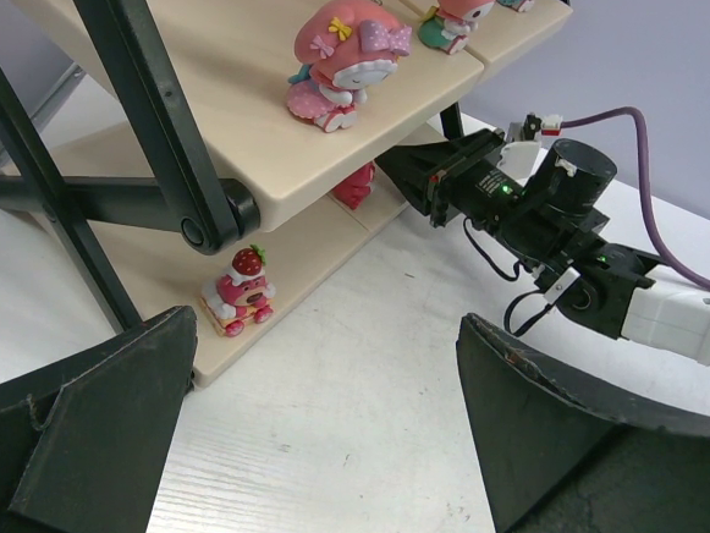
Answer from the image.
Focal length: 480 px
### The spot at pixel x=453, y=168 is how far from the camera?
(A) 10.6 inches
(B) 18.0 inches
(B)

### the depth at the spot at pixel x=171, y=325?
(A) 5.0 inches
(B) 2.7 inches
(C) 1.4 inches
(A)

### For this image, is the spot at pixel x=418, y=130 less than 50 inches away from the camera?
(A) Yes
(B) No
(A)

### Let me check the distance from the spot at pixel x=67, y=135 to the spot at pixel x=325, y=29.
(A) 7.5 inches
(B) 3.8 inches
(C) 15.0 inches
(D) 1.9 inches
(C)

